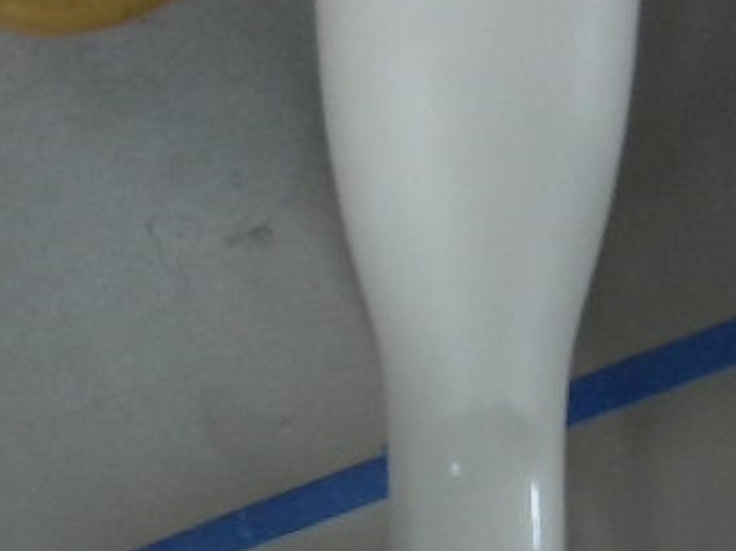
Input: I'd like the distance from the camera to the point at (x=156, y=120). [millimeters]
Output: roughly 198 millimeters
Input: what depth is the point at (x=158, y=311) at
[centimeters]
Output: roughly 20.8 centimeters
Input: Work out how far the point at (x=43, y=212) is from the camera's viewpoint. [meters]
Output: roughly 0.203 meters
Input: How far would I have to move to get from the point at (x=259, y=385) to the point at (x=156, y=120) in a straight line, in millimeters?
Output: roughly 56 millimeters
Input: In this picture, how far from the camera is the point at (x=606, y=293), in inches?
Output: roughly 8.1 inches
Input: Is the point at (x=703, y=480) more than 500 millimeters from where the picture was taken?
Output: no
